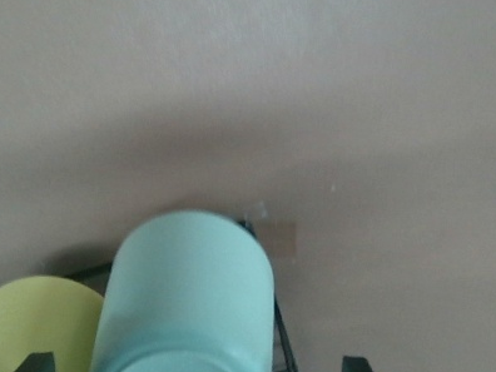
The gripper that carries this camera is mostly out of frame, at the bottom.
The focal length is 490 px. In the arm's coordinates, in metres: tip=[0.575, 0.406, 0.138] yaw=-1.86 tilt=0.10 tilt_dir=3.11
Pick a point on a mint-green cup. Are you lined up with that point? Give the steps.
Mint-green cup: at (184, 357)
Where the gripper would land: (203, 367)
Gap right in the picture ≈ -0.005 m
Gap up in the picture ≈ 0.008 m
Picture right, in the arm's axes = (cos(yaw), sin(yaw)) = (cos(-1.86), sin(-1.86)) = (-0.285, -0.958)
Picture up, in the arm's axes = (-sin(yaw), cos(yaw)) = (0.958, -0.285)
Move = gap right × picture right + gap up × picture up = -0.005 × (-0.285, -0.958) + 0.008 × (0.958, -0.285) = (0.009, 0.003) m
Target = tip + move = (0.575, 0.406) + (0.009, 0.003) = (0.584, 0.409) m
Distance to move = √(0.009² + 0.003²) = 0.009 m
Lined up (within 0.02 m)? 0.009 < 0.02, so yes
